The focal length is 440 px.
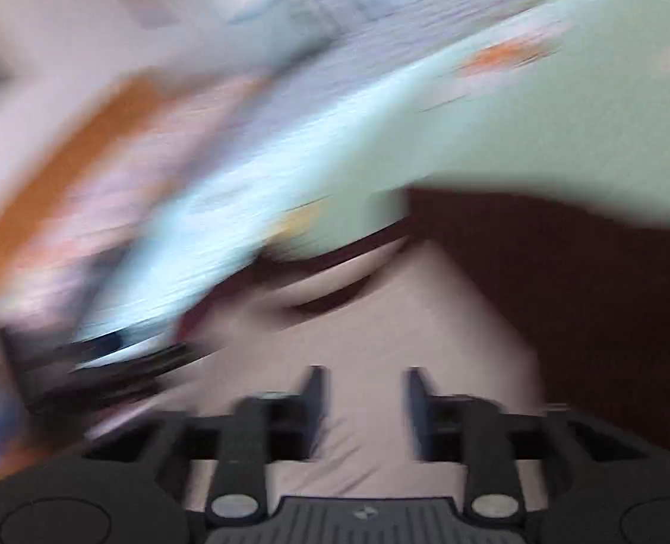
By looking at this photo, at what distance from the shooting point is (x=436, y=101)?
18.32 inches

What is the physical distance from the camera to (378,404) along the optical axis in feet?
0.723

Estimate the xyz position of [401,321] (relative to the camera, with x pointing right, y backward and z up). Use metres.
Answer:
(0.035, -0.229, -0.026)

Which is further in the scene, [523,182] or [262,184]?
[262,184]

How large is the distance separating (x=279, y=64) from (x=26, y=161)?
1634 millimetres

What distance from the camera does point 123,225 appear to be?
1154mm

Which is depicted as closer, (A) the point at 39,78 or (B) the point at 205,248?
(B) the point at 205,248

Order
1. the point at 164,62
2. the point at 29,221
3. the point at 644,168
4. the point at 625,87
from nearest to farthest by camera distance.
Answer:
the point at 644,168 → the point at 625,87 → the point at 29,221 → the point at 164,62

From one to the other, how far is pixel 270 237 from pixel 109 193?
0.992m

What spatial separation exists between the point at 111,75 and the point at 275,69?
107.2 cm

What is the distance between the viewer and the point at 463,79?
0.461 metres

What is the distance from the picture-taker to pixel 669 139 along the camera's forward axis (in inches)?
7.93

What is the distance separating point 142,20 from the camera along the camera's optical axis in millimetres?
2034

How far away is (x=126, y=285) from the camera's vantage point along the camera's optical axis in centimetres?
98.4

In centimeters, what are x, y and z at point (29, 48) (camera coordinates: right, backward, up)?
(-149.0, -154.3, 105.4)

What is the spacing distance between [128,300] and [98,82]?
1.578 meters

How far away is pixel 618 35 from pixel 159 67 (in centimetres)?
235.0

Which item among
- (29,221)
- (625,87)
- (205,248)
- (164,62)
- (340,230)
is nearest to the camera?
(625,87)

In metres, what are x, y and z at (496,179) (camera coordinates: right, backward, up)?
(0.115, -0.298, 0.066)

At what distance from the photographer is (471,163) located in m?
0.333

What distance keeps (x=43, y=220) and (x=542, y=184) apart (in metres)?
1.758

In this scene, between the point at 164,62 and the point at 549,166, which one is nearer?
the point at 549,166

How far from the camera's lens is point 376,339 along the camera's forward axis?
230 millimetres
